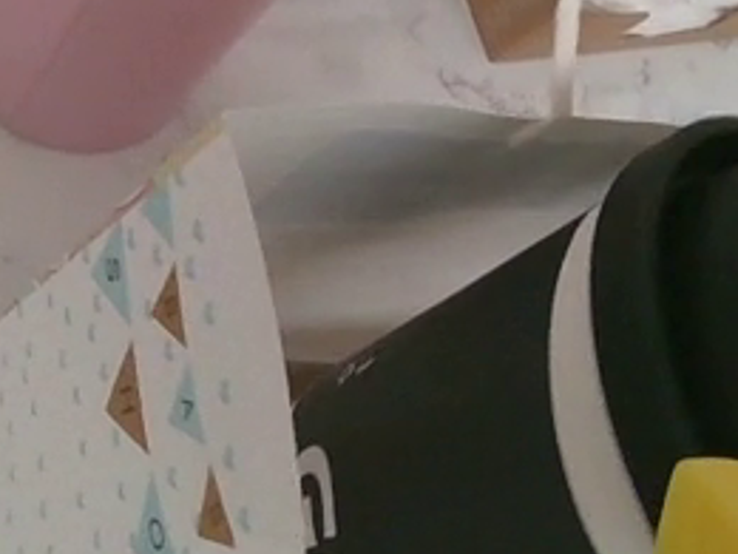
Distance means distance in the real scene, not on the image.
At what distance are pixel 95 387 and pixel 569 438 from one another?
0.268ft

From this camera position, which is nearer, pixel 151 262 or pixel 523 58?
pixel 151 262

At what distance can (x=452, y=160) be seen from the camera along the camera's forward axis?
0.196 metres

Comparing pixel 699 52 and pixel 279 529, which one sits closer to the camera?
pixel 279 529

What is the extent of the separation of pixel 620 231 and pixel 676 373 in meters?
0.020

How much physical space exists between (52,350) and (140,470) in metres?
0.038

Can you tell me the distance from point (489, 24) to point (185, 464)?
1.401ft

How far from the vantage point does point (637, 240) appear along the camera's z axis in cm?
14.3

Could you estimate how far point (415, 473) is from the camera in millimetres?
176

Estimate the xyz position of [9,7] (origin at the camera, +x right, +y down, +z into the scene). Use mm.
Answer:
(-121, -91, 359)

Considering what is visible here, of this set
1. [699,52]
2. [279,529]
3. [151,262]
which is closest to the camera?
[279,529]

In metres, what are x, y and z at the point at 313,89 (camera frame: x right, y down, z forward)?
(-0.025, -0.085, 0.496)

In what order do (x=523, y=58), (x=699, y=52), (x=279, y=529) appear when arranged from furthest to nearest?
1. (x=699, y=52)
2. (x=523, y=58)
3. (x=279, y=529)

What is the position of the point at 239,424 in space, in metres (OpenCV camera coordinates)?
(-0.018, 0.020, 0.153)

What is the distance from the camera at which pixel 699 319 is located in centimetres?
13.9

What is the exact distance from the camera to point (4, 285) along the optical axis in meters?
0.399

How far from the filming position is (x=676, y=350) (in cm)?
13.8

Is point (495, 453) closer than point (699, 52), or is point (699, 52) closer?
point (495, 453)

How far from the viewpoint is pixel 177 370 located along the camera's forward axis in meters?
0.165

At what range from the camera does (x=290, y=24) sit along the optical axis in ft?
1.639

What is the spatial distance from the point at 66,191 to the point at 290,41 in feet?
0.440

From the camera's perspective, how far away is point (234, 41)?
37.4 centimetres

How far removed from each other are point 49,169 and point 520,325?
0.992ft
